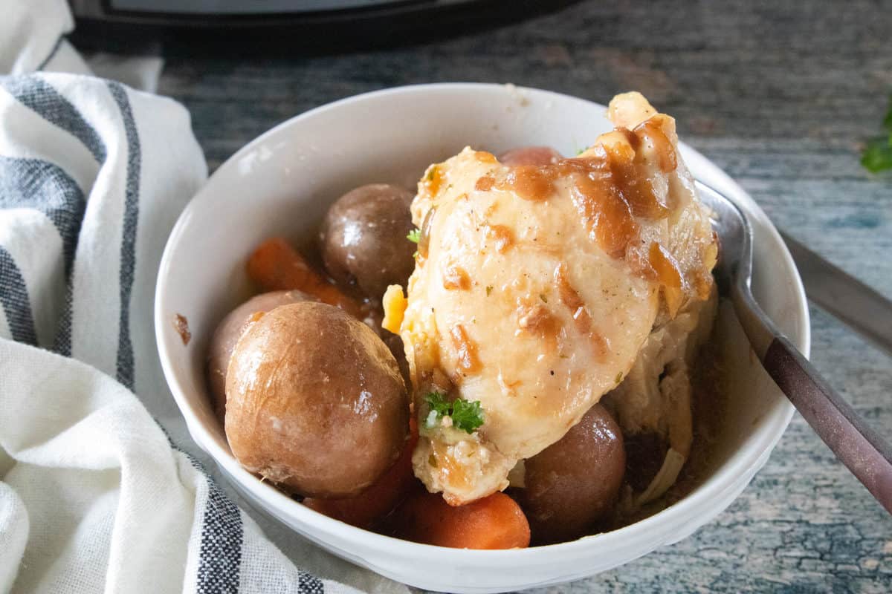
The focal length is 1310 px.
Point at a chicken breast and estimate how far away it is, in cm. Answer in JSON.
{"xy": [544, 289], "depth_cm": 30.8}
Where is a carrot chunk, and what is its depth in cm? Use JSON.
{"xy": [462, 522], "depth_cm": 32.3}
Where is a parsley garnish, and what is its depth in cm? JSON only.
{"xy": [454, 410], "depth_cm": 31.0}
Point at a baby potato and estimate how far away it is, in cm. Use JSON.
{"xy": [315, 401], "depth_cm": 30.6}
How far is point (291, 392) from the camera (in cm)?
30.5
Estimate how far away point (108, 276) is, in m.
0.373
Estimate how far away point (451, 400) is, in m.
0.315
